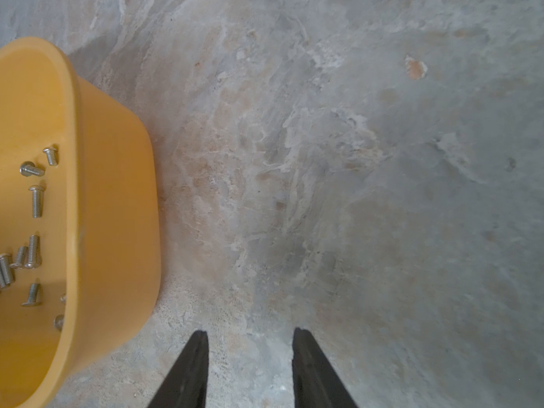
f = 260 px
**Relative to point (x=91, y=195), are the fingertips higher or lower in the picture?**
lower

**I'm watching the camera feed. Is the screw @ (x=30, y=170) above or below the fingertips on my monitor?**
above

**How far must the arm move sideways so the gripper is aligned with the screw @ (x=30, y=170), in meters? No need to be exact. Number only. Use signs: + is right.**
-0.18

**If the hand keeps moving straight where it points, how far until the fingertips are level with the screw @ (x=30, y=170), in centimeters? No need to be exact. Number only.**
13

